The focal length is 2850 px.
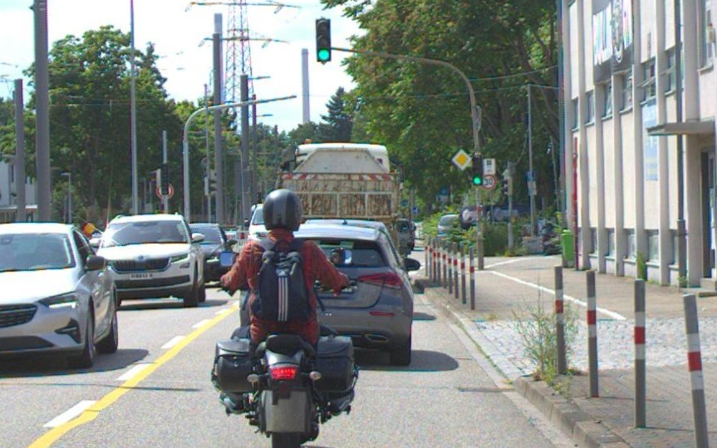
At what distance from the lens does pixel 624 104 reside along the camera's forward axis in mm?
64357

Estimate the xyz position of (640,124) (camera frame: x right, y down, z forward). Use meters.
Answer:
(5.95, -2.09, 60.02)

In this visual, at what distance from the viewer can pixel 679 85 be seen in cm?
5474

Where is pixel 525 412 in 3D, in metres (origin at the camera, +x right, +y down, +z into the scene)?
(1.28, 1.44, 21.84)

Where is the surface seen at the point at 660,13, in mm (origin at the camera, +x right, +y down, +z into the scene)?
(5909, -4090, 55732)

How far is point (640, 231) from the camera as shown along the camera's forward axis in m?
60.1

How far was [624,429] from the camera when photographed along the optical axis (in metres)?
18.4

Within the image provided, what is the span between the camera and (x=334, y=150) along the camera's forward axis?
64.1 metres

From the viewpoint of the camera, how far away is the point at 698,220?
51331mm

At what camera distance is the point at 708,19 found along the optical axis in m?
47.3

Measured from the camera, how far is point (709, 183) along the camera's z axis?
47.4m

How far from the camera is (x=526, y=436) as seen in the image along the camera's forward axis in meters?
19.3
